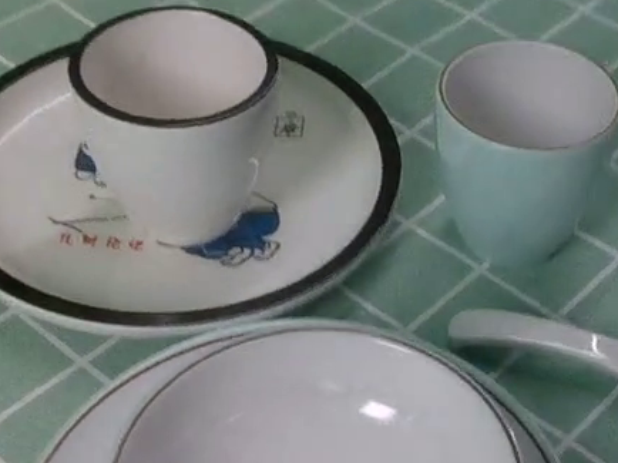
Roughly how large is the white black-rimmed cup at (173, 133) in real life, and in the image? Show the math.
Physical size: about 9.4 cm
Opposite edges: (173, 7), (173, 244)
Size in pixels = 244 - 7 = 237 px
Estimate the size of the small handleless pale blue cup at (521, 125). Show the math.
Physical size: about 9.3 cm
Opposite edges: (485, 259), (545, 42)
Size in pixels = sqrt((545 - 485)^2 + (259 - 42)^2) = 225 px
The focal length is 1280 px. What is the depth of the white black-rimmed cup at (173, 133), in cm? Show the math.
Depth = focal length * physical size / size in pixels = 1280 * 9.4 / 237 = 50.8 cm
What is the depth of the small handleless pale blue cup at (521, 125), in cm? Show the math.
Depth = focal length * physical size / size in pixels = 1280 * 9.3 / 225 = 52.9 cm
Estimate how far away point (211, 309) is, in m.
0.476
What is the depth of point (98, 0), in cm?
65.8
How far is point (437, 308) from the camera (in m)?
0.520
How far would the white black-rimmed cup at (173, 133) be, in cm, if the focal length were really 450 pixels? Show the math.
Depth = focal length * physical size / size in pixels = 450 * 9.4 / 237 = 17.8 cm
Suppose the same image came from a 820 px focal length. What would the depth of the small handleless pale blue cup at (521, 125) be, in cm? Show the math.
Depth = focal length * physical size / size in pixels = 820 * 9.3 / 225 = 33.9 cm
